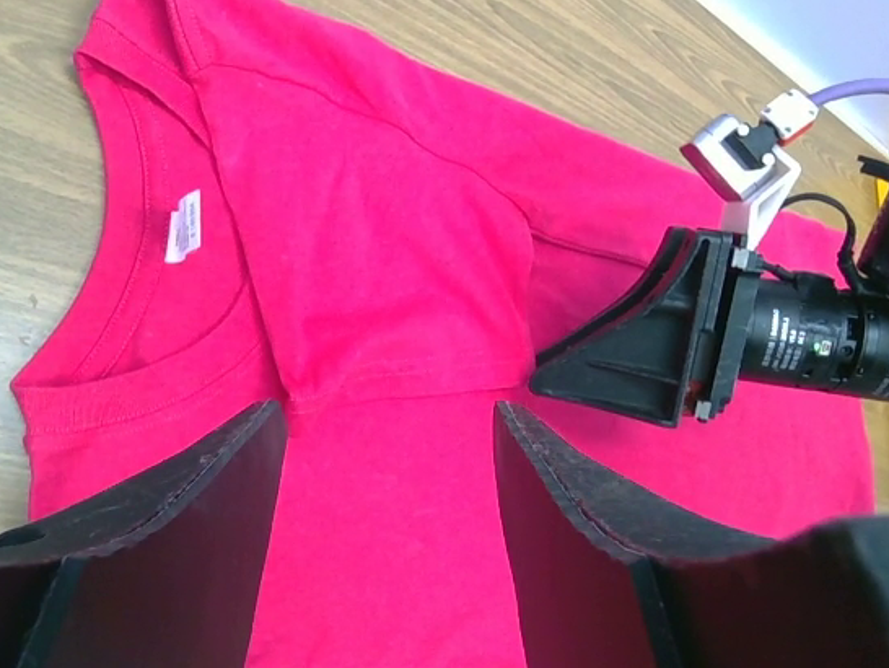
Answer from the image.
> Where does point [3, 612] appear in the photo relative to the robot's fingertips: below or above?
below
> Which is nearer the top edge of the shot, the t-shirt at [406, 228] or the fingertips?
the t-shirt at [406, 228]
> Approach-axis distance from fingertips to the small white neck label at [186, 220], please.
5.0 in
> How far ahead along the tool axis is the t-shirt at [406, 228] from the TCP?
7.5 in
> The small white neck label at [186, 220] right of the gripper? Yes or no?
no
